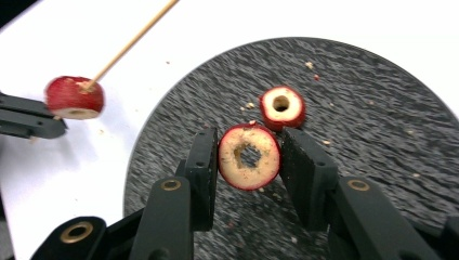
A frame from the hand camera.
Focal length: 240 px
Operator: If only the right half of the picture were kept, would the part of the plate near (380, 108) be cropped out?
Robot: no
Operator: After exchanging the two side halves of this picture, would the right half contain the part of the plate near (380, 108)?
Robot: no
